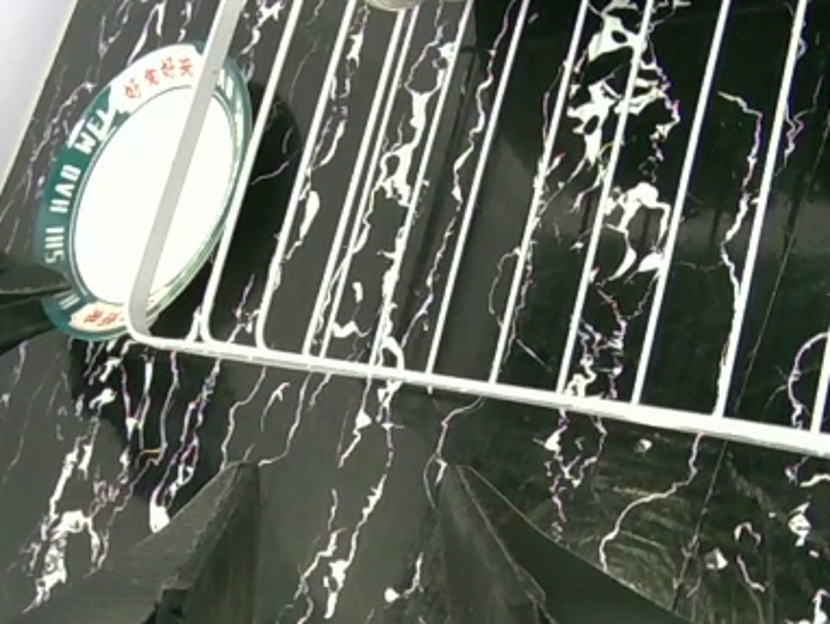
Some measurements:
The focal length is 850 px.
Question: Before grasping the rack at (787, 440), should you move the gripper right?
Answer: Yep.

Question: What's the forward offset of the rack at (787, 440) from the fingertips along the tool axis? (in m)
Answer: 0.086 m.

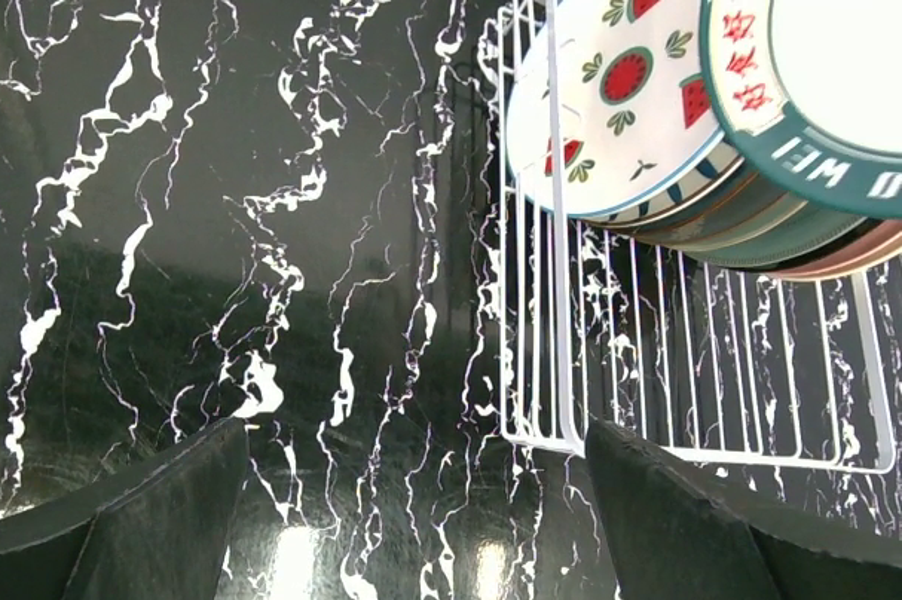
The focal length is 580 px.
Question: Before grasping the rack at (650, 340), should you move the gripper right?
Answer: Yep.

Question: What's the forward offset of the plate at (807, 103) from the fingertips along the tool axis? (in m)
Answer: 0.177 m.

